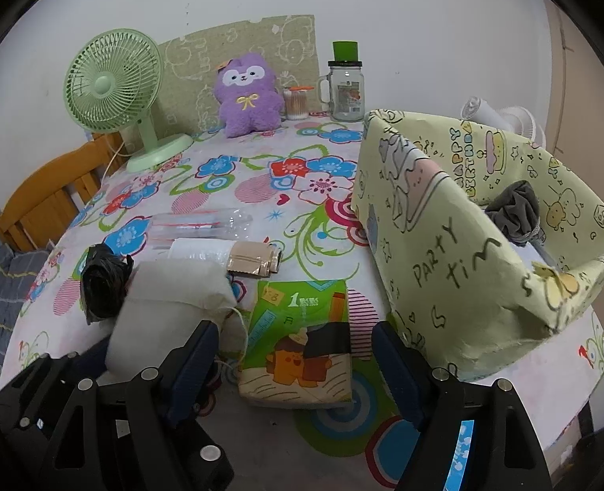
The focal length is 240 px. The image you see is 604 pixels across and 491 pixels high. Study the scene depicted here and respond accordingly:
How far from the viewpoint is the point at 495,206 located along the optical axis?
0.545 feet

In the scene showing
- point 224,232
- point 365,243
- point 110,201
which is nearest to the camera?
point 365,243

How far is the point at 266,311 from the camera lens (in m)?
0.128

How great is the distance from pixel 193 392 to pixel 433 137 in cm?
21.1

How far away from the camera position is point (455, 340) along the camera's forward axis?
0.069 metres

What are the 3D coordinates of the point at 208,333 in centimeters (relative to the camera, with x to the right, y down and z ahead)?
(-4.3, 4.0, 10.1)

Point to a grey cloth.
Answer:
(514, 213)

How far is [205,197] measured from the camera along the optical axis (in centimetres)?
27.7

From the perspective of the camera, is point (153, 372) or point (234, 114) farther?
point (234, 114)

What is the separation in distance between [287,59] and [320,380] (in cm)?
64.3

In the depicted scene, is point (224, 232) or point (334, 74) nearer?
point (224, 232)

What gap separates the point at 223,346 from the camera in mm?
136

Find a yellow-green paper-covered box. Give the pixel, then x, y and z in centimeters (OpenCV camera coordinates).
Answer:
[455, 266], at (5.1, 0.6, 6.9)

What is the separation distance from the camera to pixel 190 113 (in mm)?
519

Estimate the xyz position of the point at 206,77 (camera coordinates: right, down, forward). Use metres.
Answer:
(-0.231, -0.420, 0.465)

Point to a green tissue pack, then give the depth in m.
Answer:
(299, 345), 0.113 m

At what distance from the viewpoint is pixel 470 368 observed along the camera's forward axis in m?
0.060

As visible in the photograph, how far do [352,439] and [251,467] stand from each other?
0.175 ft

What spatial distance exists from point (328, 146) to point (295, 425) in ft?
1.185

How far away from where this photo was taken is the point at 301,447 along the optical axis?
0.091 metres

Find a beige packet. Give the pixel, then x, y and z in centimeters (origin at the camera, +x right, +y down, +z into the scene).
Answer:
(253, 260), at (-3.4, 1.1, 16.9)
